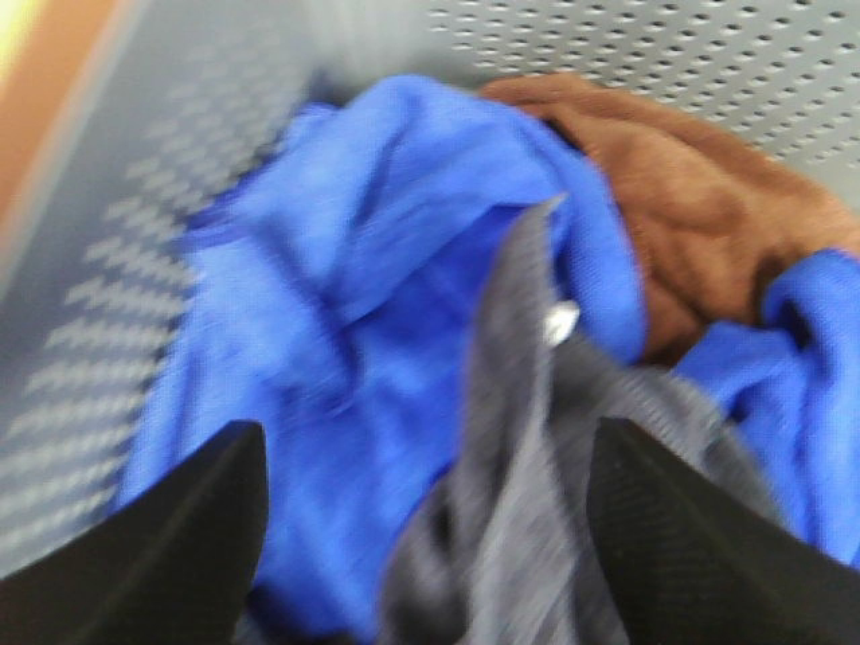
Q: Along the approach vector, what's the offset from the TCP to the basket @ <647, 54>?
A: about 145 mm
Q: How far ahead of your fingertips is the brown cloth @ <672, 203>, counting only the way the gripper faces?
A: about 147 mm
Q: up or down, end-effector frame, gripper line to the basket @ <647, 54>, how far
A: up by 68 mm
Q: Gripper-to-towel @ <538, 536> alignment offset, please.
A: right by 28 mm, down by 44 mm
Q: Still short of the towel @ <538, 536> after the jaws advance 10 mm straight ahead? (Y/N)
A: Y
